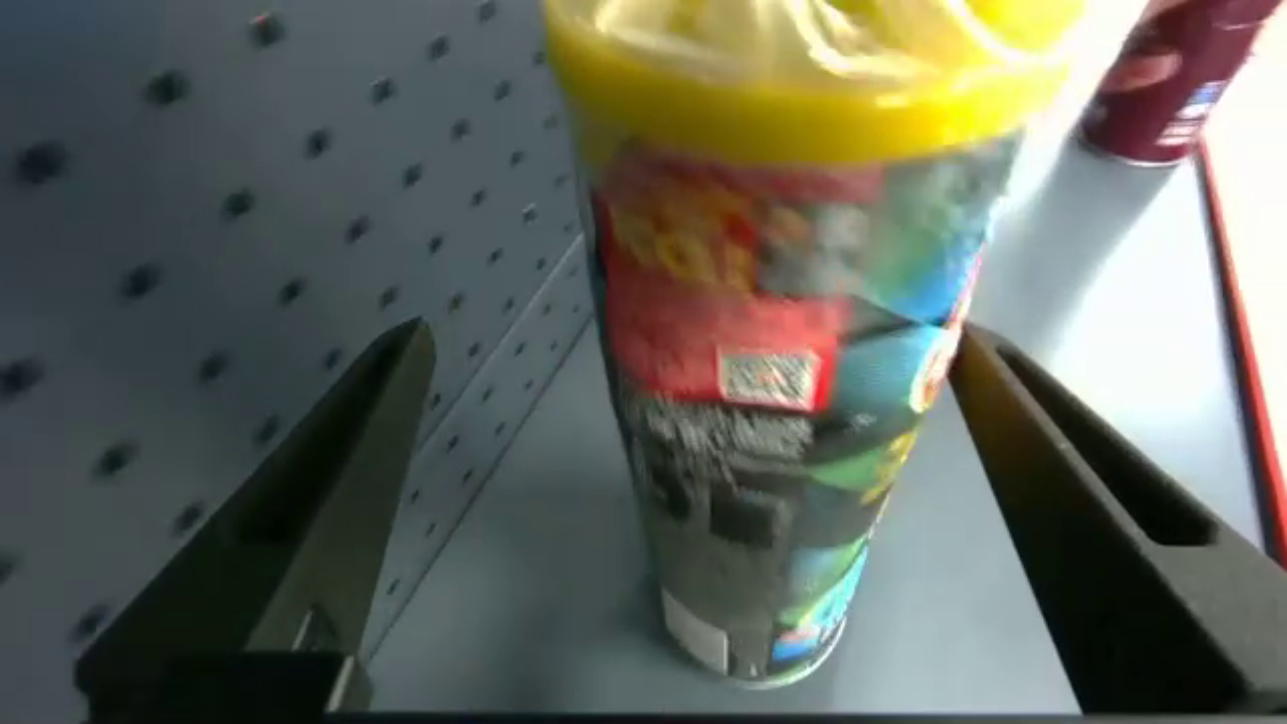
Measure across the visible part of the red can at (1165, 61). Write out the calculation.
True size ≈ 5.7 cm
Endpoints: (1128, 38), (1219, 94)
Size in pixels = sqrt((1219 - 1128)^2 + (94 - 38)^2) = 107 px
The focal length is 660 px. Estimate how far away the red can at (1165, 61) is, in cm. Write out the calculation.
Depth = focal length * true size / size in pixels = 660 * 5.7 / 107 = 35.2 cm
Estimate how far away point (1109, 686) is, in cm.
8.3
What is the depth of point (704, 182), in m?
0.080
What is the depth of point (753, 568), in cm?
15.0
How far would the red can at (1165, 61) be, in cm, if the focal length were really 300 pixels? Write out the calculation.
Depth = focal length * true size / size in pixels = 300 * 5.7 / 107 = 16.0 cm
